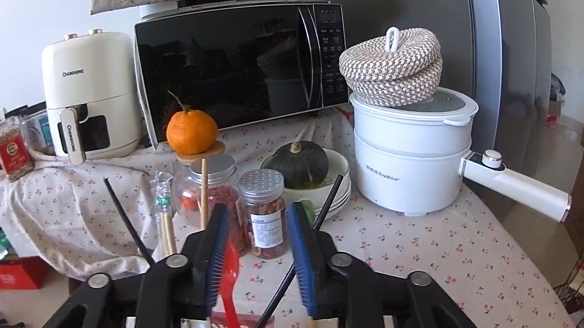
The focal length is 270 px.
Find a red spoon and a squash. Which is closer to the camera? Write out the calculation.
Red spoon: at (230, 272), depth: about 17.5 cm
Squash: at (192, 130), depth: about 39.3 cm
Comparison: 17.5 < 39.3
Closer to the camera: red spoon
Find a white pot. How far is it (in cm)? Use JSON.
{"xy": [433, 126], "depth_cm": 30.6}
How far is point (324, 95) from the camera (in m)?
0.584
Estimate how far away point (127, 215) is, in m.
0.524
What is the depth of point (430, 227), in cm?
34.9
